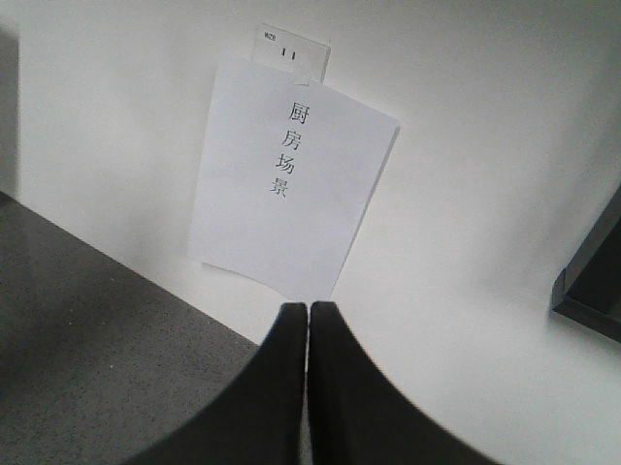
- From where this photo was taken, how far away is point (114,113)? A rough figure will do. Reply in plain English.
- Estimated at 69 centimeters.
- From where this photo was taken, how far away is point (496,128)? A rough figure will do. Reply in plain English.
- Estimated at 46 centimeters.
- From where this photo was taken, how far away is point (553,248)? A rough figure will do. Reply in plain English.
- Estimated at 48 centimeters.
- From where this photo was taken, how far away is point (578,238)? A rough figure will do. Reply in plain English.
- Estimated at 47 centimeters.
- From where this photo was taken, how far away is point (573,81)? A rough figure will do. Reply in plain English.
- Estimated at 42 centimeters.
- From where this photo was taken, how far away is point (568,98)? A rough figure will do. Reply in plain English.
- Estimated at 43 centimeters.
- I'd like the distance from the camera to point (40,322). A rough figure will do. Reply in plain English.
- 67 centimeters from the camera.
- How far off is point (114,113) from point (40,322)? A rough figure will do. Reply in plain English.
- I get 31 centimeters.
